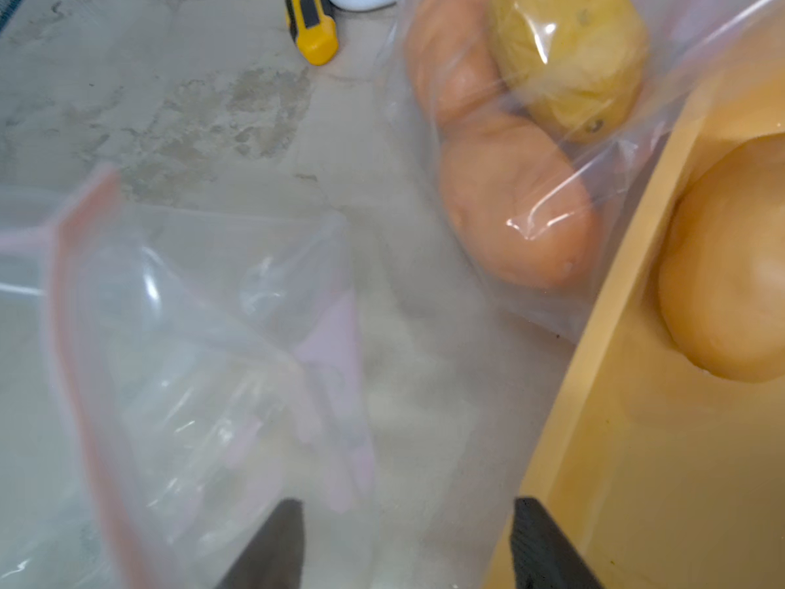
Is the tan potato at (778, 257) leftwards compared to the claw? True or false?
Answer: False.
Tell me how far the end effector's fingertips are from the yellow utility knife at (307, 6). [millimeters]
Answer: 357 millimeters.
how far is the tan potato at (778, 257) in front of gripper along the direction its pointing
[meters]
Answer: 0.073 meters.
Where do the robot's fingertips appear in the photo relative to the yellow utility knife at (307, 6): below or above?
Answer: Below.
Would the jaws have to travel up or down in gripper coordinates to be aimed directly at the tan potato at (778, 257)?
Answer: Up.
